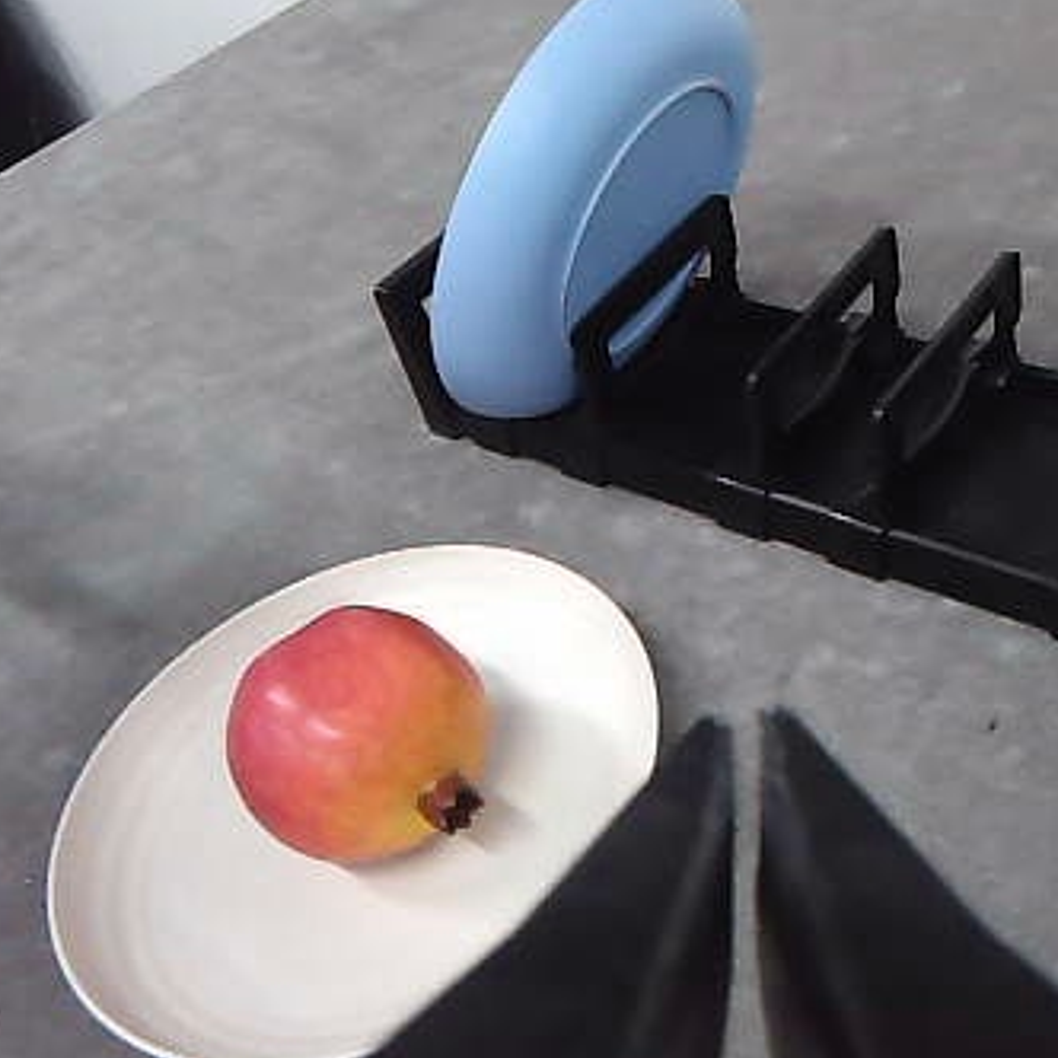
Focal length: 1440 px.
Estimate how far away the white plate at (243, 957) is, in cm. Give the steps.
Physical size ≈ 20.0 cm
Opposite edges: (109, 1027), (565, 572)
Apparent size = √((565 − 109)² + (1027 − 572)²) = 644 px
Depth = focal length × physical size ÷ apparent size = 1440 × 20.0 ÷ 644 = 44.7 cm
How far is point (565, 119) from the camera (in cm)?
48.7
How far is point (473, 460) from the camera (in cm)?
62.5
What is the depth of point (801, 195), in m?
0.742
